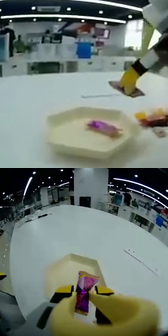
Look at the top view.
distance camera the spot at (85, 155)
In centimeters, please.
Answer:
The depth is 27.8 cm.
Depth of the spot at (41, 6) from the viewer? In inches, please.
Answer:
226.9 in or so.
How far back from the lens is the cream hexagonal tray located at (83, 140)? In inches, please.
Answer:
The camera is 13.6 in from the cream hexagonal tray located at (83, 140).
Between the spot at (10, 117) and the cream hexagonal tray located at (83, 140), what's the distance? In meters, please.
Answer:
Roughly 0.258 m.
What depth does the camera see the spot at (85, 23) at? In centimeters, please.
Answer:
Looks like 601.8 cm.
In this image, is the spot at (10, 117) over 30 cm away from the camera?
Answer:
yes
